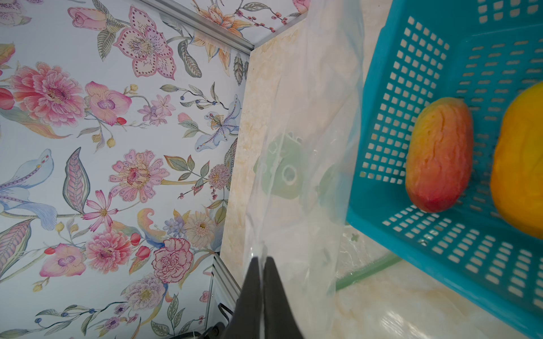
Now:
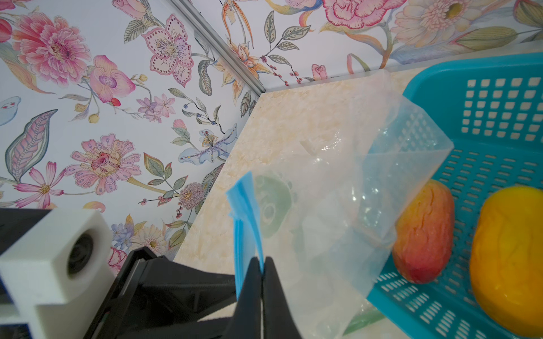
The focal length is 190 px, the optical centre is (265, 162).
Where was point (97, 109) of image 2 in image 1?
[110, 133]
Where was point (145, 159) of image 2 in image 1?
[167, 160]
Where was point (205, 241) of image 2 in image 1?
[242, 213]
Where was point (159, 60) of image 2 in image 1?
[140, 63]
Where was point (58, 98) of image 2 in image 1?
[76, 137]
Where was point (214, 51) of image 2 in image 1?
[187, 27]
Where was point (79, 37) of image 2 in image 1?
[64, 74]
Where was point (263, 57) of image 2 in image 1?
[237, 11]
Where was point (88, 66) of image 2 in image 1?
[84, 98]
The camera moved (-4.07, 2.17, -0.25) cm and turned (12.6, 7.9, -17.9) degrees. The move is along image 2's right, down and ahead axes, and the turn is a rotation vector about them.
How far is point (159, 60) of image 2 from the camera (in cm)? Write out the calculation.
Match in image 1: (140, 63)
Lens distortion: small, but non-square pixels can throw off triangulation
Depth by eye ≈ 54.2 cm
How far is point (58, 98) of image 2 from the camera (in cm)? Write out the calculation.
Match in image 1: (76, 137)
Lens distortion: small
Without the rotation = (76, 137) rotated by (-12.6, -7.9, 17.9) degrees = (39, 110)
Shift in x = 39 - 58 = -19 px
Pixels from centre = 39 - 265 = -226 px
Depth = (focal length * move right - pixels from centre * move ahead) / shift = (190 * (-4.07) - (-226) * (-0.25)) / (-19) = (-773.3 - 56.5) / (-19) = -829.8 / (-19) = 43.7 cm
